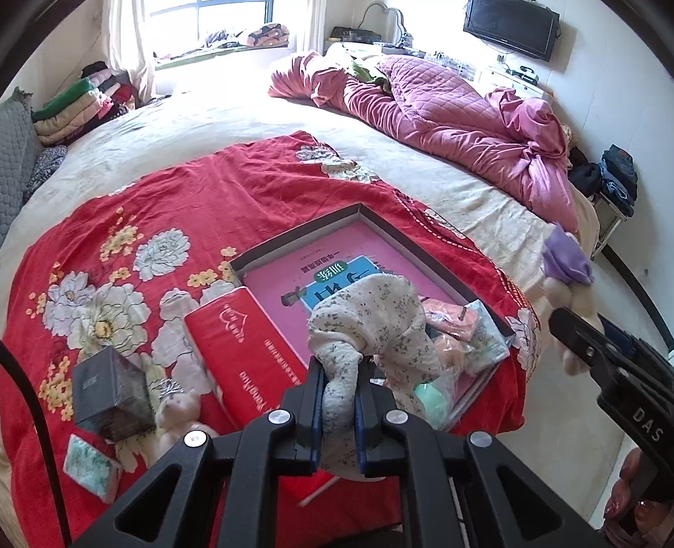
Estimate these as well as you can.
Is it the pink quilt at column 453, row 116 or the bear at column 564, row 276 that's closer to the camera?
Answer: the bear
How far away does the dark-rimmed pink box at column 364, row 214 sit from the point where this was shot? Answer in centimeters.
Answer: 42.1 cm
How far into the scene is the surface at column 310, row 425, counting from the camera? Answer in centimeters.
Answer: 7.2 cm
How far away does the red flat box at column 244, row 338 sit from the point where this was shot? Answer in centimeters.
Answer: 20.3 cm
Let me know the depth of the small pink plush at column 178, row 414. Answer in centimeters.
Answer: 19.8 cm
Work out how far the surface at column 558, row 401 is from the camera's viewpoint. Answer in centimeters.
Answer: 71.4 cm
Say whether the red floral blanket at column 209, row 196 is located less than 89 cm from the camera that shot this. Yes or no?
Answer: yes
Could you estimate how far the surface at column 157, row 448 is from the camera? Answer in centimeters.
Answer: 19.6 cm
